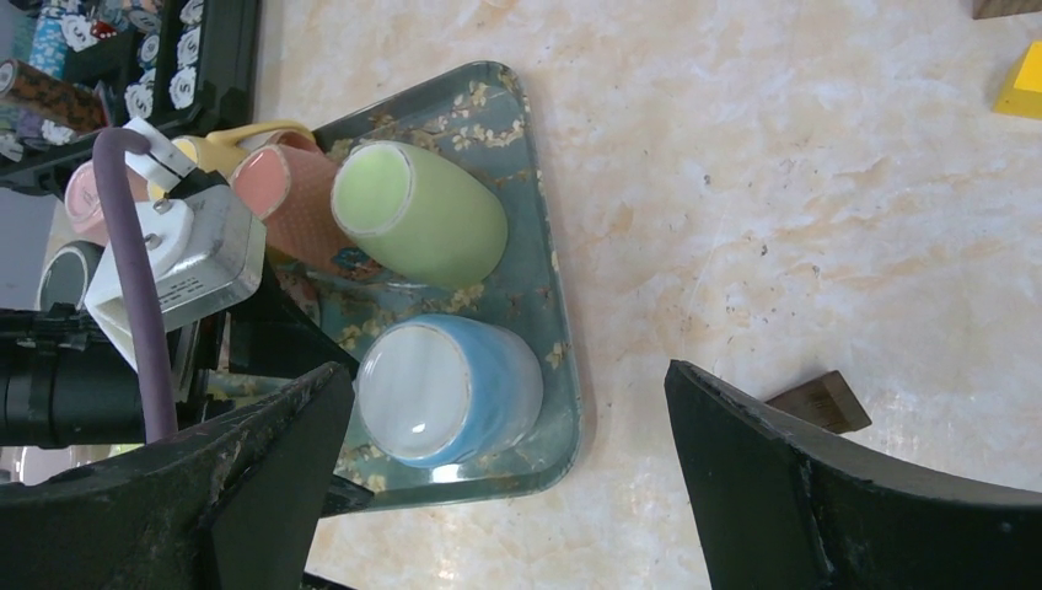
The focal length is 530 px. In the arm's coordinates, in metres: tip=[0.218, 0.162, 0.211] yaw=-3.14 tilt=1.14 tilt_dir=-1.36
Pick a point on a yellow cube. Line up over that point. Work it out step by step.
Yellow cube: pixel (1018, 101)
Where the gripper would land: (642, 399)
Error right in the image ≈ 0.199 m
Error up in the image ≈ 0.145 m
Image right, in the arm's axes = (cos(yaw), sin(yaw)) = (cos(-3.14), sin(-3.14)) = (-1.000, -0.002)
Image up, in the arm's axes = (-sin(yaw), cos(yaw)) = (0.002, -1.000)
Move = error right × image right + error up × image up = 0.199 × (-1.000, -0.002) + 0.145 × (0.002, -1.000) = (-0.199, -0.145) m
New position = tip + move = (0.218, 0.162) + (-0.199, -0.145) = (0.019, 0.017) m
Distance to move = √((-0.199)² + (-0.145)²) = 0.246 m
Lined up before the move (within 0.02 m)? 0.246 ≥ 0.02, so no
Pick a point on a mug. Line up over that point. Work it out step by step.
Mug: pixel (450, 375)
Where the gripper would land: (642, 399)
Error right in the image ≈ -0.080 m
Error up in the image ≈ 0.009 m
Image right, in the arm's axes = (cos(yaw), sin(yaw)) = (cos(-3.14), sin(-3.14)) = (-1.000, -0.002)
Image up, in the arm's axes = (-sin(yaw), cos(yaw)) = (0.002, -1.000)
Move = error right × image right + error up × image up = -0.080 × (-1.000, -0.002) + 0.009 × (0.002, -1.000) = (0.080, -0.009) m
New position = tip + move = (0.218, 0.162) + (0.080, -0.009) = (0.298, 0.153) m
Distance to move = √(0.080² + (-0.009)²) = 0.081 m
Lined up before the move (within 0.02 m)? 0.081 ≥ 0.02, so no
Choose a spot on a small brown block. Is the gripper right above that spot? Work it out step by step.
Small brown block: pixel (822, 402)
Where the gripper would land: (642, 399)
Error right in the image ≈ 0.096 m
Error up in the image ≈ -0.004 m
Image right, in the arm's axes = (cos(yaw), sin(yaw)) = (cos(-3.14), sin(-3.14)) = (-1.000, -0.002)
Image up, in the arm's axes = (-sin(yaw), cos(yaw)) = (0.002, -1.000)
Move = error right × image right + error up × image up = 0.096 × (-1.000, -0.002) + (-0.004) × (0.002, -1.000) = (-0.096, 0.004) m
New position = tip + move = (0.218, 0.162) + (-0.096, 0.004) = (0.122, 0.166) m
Distance to move = √((-0.096)² + 0.004²) = 0.096 m
Lined up (within 0.02 m)? 0.096 ≥ 0.02, so no
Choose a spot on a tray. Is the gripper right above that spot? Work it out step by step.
Tray: pixel (461, 116)
Where the gripper would land: (642, 399)
Error right in the image ≈ -0.126 m
Error up in the image ≈ 0.214 m
Image right, in the arm's axes = (cos(yaw), sin(yaw)) = (cos(-3.14), sin(-3.14)) = (-1.000, -0.002)
Image up, in the arm's axes = (-sin(yaw), cos(yaw)) = (0.002, -1.000)
Move = error right × image right + error up × image up = -0.126 × (-1.000, -0.002) + 0.214 × (0.002, -1.000) = (0.126, -0.214) m
New position = tip + move = (0.218, 0.162) + (0.126, -0.214) = (0.344, -0.052) m
Distance to move = √(0.126² + (-0.214)²) = 0.248 m
Lined up (within 0.02 m)? 0.248 ≥ 0.02, so no
